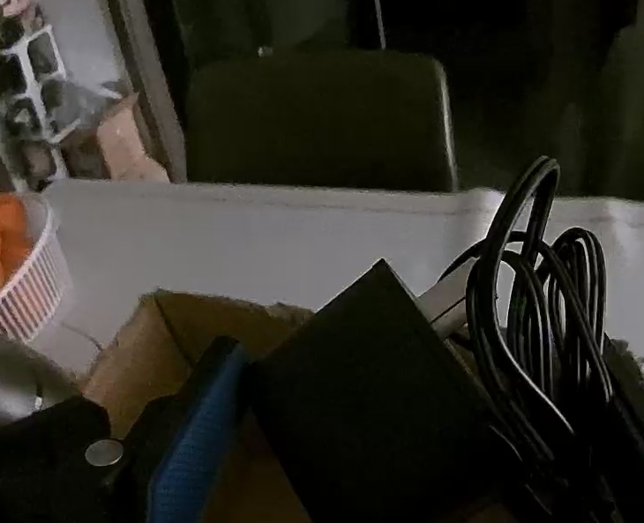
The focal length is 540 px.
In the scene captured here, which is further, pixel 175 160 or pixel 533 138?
pixel 175 160

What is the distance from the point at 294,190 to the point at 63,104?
140.7 cm

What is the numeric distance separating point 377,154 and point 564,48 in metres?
1.029

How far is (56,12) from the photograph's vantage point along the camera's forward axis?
1.579 meters

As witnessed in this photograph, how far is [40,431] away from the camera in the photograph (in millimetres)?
115

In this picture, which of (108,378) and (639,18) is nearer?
(108,378)

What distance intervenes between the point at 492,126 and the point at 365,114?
1065mm

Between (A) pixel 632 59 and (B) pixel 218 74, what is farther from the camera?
(B) pixel 218 74

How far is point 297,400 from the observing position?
111mm

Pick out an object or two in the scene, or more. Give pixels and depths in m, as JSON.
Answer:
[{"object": "box", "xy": [153, 351], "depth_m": 0.272}, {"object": "adapter", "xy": [373, 413], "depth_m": 0.105}]

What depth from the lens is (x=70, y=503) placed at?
76mm

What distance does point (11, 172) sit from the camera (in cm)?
182.5

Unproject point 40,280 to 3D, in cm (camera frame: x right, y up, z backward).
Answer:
(-28.7, -2.5, -50.0)

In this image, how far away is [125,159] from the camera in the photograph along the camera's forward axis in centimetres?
173.1

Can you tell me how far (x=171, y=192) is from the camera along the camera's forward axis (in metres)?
0.665

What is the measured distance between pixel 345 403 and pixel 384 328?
0.058ft

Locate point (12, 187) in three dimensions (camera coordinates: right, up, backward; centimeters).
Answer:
(-119.3, 24.3, -182.9)

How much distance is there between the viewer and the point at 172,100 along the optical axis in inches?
69.20
